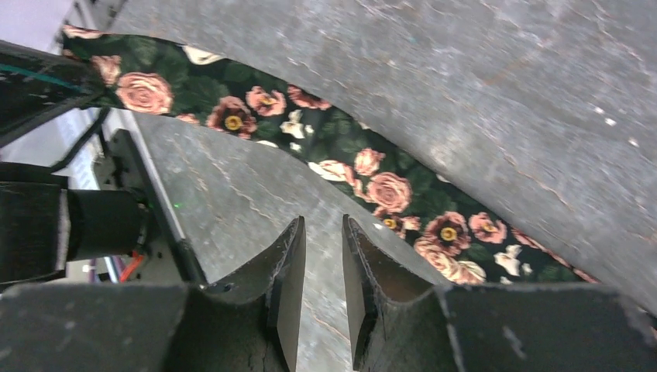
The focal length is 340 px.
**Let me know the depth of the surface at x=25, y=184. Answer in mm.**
227 mm.

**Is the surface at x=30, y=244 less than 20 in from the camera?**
Yep.

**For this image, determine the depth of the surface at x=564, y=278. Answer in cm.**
16.5 cm.

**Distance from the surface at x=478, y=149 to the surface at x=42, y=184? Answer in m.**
0.295 m.

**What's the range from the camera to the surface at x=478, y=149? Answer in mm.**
191 mm.

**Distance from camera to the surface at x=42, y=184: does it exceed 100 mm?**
Yep.

